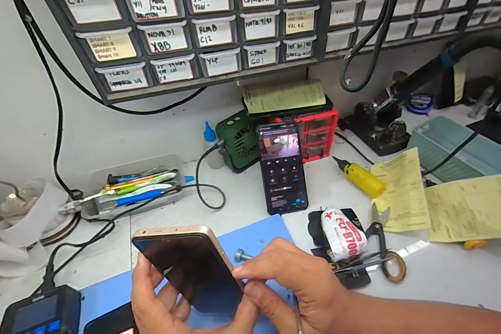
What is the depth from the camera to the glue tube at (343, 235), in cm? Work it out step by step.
Edges: (335, 208), (347, 259)
Real size parallel to the image plane ≈ 8.6 cm
Size in the image = √((347 - 335)² + (259 - 208)²) = 52 px
Focal length ≈ 250 px
Distance from the camera = focal length × real size / size in the image = 250 × 8.6 / 52 = 41.3 cm
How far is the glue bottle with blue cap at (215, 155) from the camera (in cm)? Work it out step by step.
Edges: (205, 122), (217, 169)
Real size parallel to the image plane ≈ 9.9 cm
Size in the image = √((217 - 205)² + (169 - 122)²) = 49 px
Distance from the camera = focal length × real size / size in the image = 250 × 9.9 / 49 = 50.5 cm
